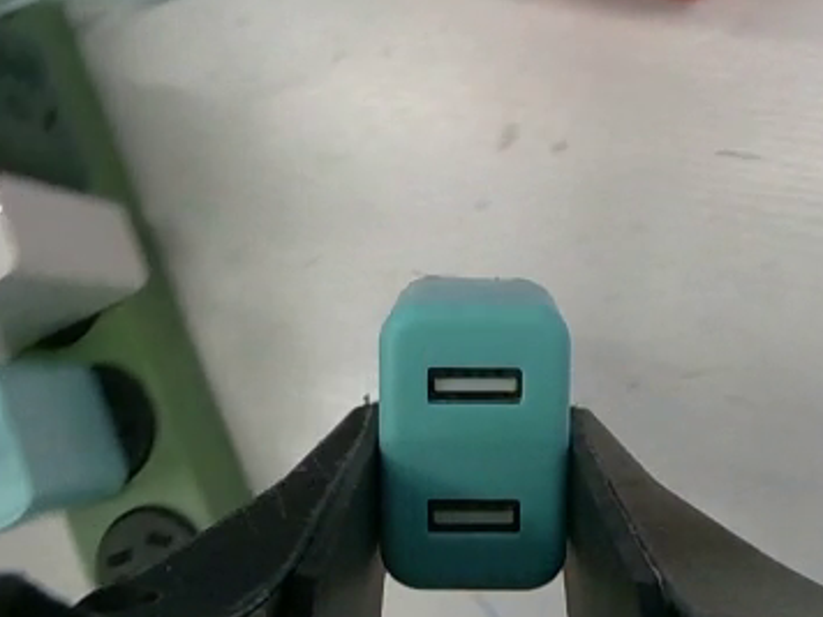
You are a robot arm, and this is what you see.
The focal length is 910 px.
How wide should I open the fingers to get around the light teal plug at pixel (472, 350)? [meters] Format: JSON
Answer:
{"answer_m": 0.025}
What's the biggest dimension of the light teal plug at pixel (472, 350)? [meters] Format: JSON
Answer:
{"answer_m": 0.043}
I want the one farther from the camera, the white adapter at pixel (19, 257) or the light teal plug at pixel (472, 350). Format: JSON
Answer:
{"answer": "white adapter"}
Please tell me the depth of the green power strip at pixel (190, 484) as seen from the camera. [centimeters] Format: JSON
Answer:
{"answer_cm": 26.1}
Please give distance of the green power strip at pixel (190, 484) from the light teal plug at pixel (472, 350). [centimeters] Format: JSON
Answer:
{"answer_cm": 16.6}
